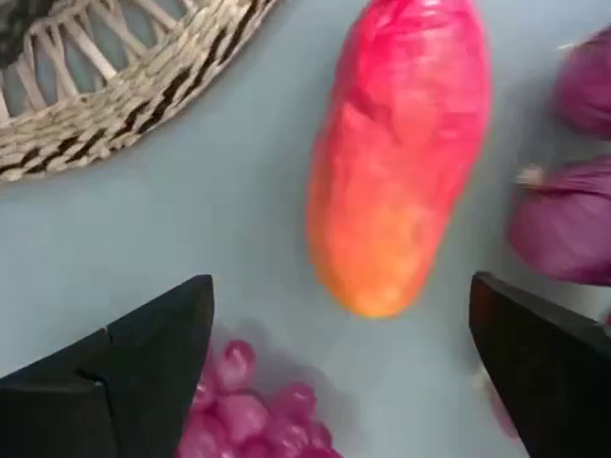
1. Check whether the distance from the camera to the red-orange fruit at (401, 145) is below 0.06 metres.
no
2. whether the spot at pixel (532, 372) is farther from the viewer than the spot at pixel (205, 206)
no
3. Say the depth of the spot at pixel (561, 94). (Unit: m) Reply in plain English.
Around 0.154 metres.
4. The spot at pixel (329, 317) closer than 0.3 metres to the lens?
yes
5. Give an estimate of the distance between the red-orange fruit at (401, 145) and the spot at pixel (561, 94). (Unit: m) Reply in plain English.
Approximately 0.079 metres.
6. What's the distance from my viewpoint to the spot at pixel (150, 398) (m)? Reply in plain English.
Roughly 0.073 metres from the viewpoint.
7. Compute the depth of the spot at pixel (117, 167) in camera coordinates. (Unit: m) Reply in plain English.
It's roughly 0.184 metres from the lens.
